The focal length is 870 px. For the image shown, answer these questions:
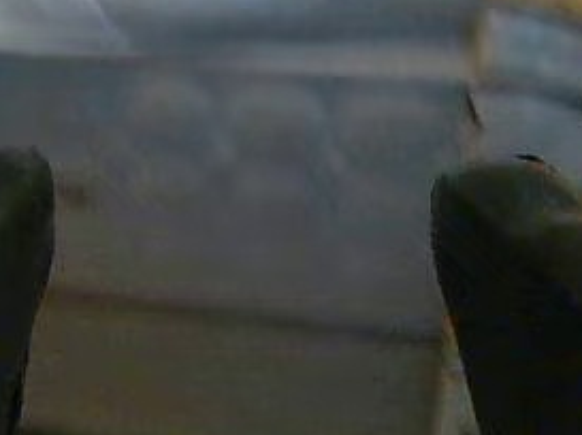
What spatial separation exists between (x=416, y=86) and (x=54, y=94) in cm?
22.1

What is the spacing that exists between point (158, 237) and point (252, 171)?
95 millimetres

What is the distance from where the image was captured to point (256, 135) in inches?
20.24

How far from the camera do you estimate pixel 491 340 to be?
0.09m

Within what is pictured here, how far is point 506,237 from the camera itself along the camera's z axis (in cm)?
8.5

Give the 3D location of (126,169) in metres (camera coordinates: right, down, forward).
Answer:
(-0.106, -0.030, 0.552)

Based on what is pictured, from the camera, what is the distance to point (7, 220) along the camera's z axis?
0.08m

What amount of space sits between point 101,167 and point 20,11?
0.377 ft

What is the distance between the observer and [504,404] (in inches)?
3.51

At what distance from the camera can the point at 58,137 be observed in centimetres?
54.7

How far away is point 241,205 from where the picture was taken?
0.56 meters

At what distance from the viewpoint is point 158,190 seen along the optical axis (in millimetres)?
558

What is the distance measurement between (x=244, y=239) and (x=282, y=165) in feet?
0.24

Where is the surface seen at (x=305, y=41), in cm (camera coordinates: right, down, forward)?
(0.8, -9.9, 48.5)

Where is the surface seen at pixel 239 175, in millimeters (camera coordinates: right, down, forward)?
(-33, -26, 538)

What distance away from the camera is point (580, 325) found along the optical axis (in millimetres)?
71

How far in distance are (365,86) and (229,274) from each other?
181 millimetres
